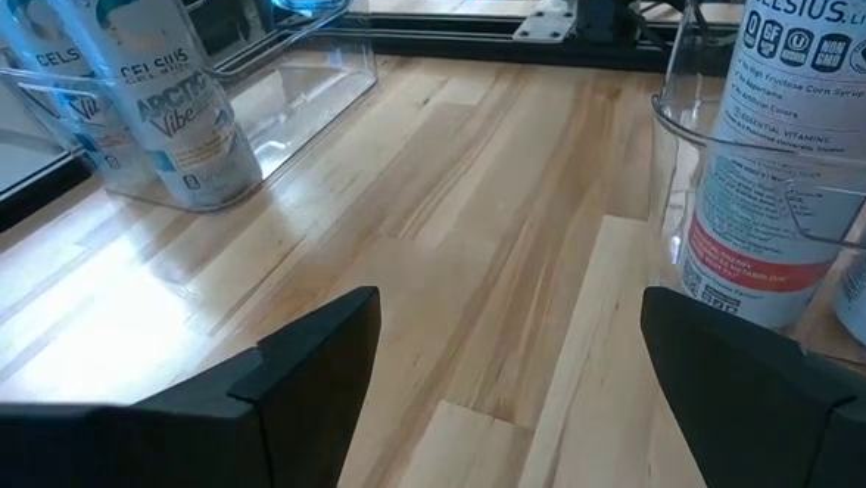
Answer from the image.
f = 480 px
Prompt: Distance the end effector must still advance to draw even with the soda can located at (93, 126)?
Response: 237 millimetres

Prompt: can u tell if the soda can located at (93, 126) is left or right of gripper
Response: Left

